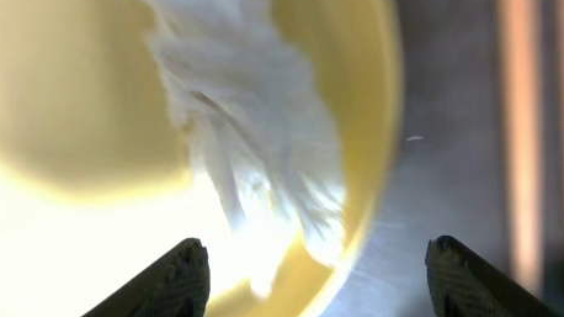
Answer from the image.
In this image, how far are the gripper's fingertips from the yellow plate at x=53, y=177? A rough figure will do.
approx. 8cm

